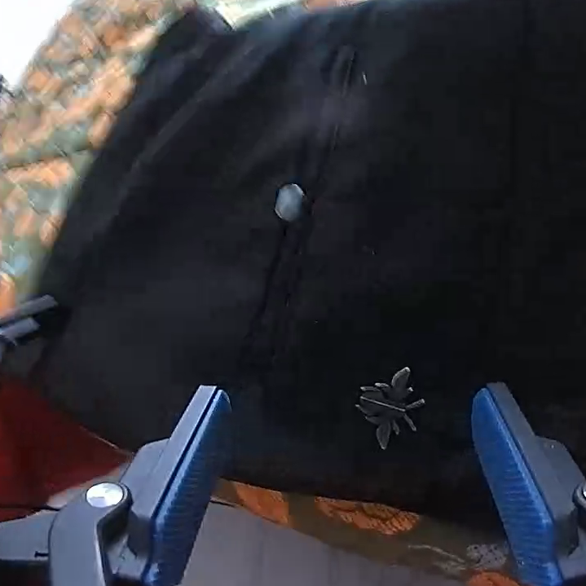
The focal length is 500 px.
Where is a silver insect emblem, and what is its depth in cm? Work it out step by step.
Location: (388, 408)
Edge pixels: (379, 382), (409, 432)
Apparent span = √((409 − 379)² + (432 − 382)²) = 58 px
Physical span ≈ 1.7 cm
Depth = focal length × physical span ÷ apparent span = 500 × 1.7 ÷ 58 = 14.7 cm
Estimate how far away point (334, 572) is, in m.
0.589
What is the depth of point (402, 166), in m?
0.155
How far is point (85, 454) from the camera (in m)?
0.503
